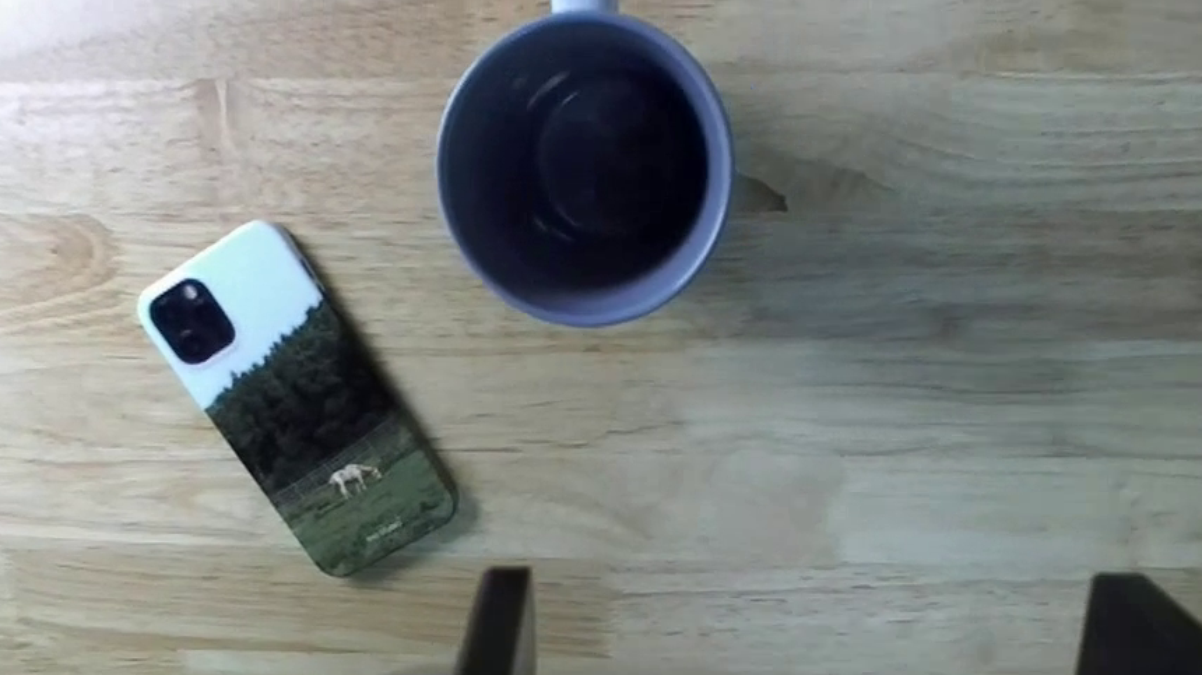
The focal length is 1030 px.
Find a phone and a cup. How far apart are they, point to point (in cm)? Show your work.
Phone: pixel (295, 403), depth: about 43.9 cm
Cup: pixel (586, 173), depth: about 39.9 cm
Offset across the image: about 15.2 cm
Depth offset = 43.9 - 39.9 = 4.0 cm
Total distance = sqrt(offset across the image^2 + depth offset^2) = sqrt(15.2^2 + 4.0^2) = 15.7 cm
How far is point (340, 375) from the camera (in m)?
0.433
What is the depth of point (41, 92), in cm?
41.0
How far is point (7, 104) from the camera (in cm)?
41.2
